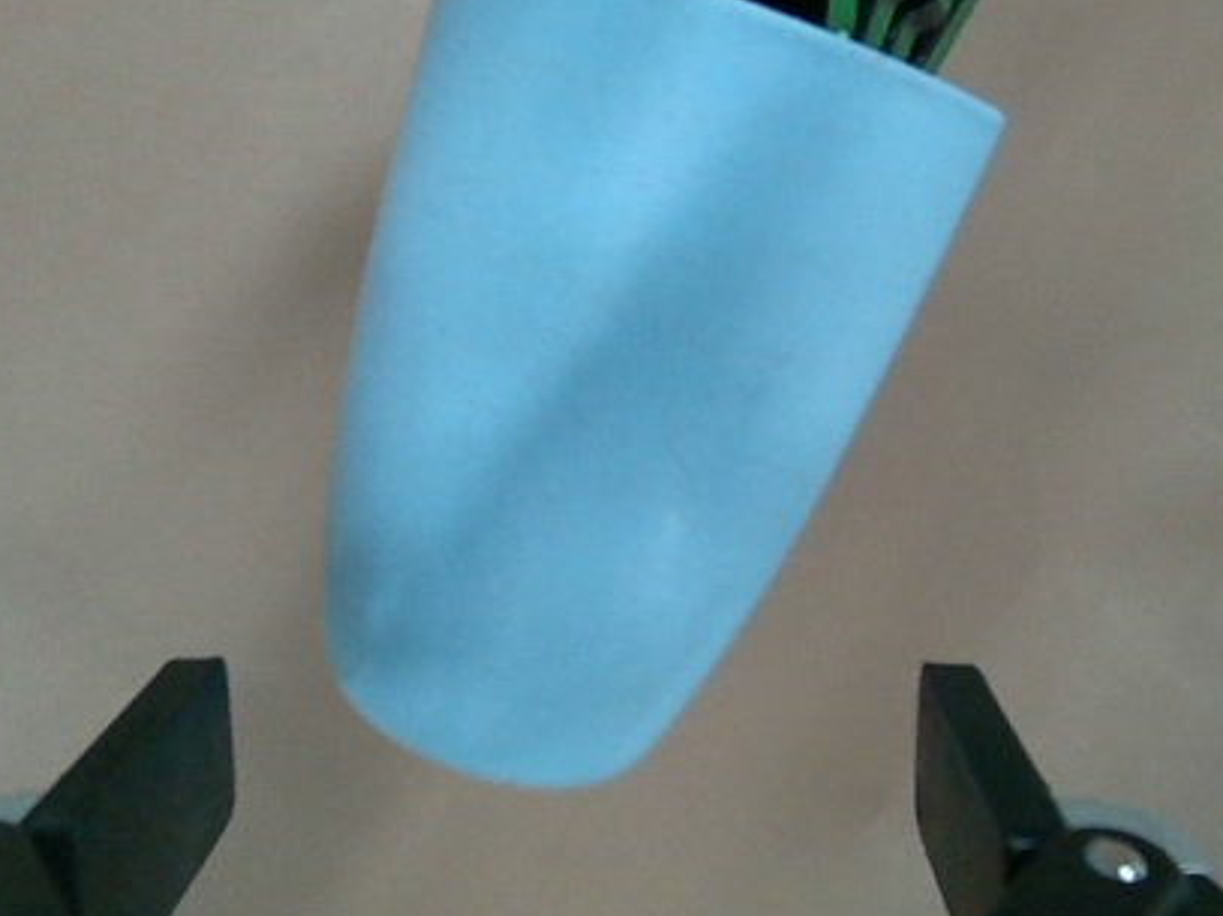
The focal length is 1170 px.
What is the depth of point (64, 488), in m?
0.518
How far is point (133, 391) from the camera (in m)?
0.527
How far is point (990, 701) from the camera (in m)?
0.139
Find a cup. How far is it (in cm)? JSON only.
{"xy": [674, 205], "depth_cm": 12.0}
